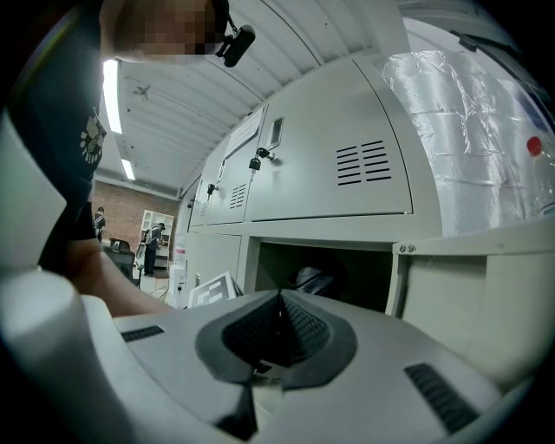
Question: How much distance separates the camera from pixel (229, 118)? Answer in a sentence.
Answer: The scene depth at pixel (229, 118) is 143.8 centimetres.

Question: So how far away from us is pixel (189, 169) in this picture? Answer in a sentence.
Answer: Pixel (189, 169) lies at roughly 270.8 centimetres from the camera.

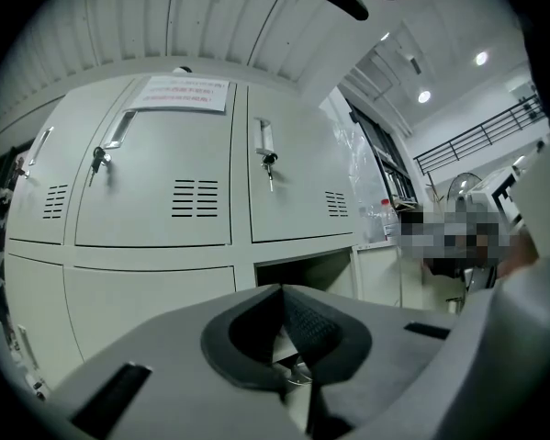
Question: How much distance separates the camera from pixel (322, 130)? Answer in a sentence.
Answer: The scene depth at pixel (322, 130) is 36.3 centimetres.

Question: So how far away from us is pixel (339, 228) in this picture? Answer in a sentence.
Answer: Pixel (339, 228) lies at roughly 29.3 centimetres from the camera.

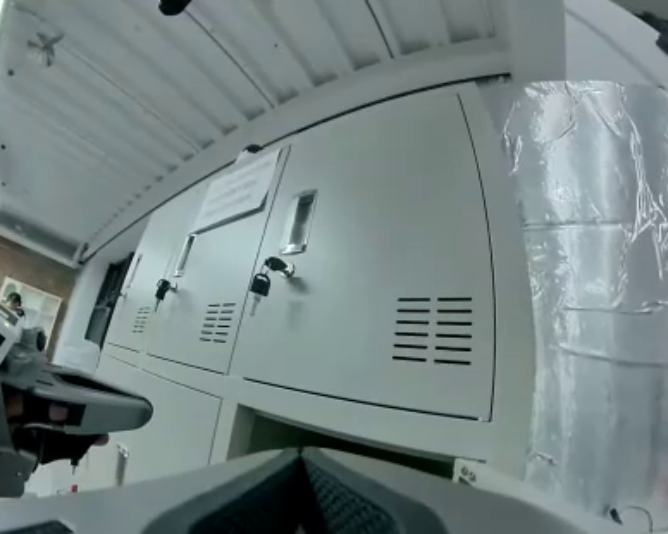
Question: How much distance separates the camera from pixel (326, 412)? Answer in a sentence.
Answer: The scene depth at pixel (326, 412) is 22.1 centimetres.

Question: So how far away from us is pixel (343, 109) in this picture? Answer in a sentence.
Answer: Pixel (343, 109) lies at roughly 127.8 centimetres from the camera.

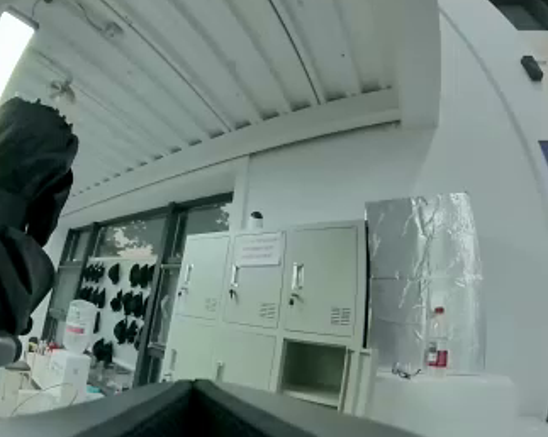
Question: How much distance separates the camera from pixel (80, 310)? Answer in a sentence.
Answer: The scene depth at pixel (80, 310) is 184.1 centimetres.

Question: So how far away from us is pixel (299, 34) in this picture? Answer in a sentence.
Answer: Pixel (299, 34) lies at roughly 142.9 centimetres from the camera.

